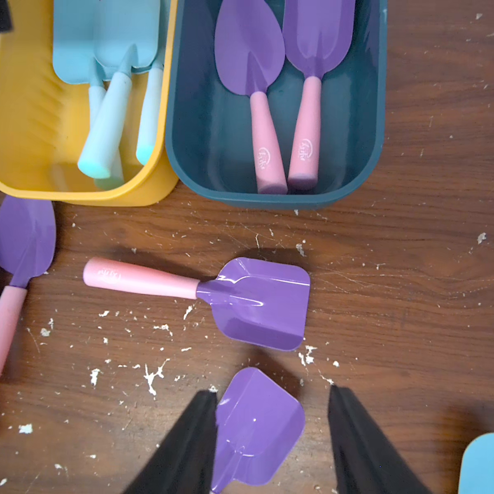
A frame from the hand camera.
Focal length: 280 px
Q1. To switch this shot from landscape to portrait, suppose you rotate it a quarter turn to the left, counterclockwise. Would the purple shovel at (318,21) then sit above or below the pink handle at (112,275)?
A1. above

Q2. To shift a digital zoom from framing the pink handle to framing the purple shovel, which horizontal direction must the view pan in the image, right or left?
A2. right

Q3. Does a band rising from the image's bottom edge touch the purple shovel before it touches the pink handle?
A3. no

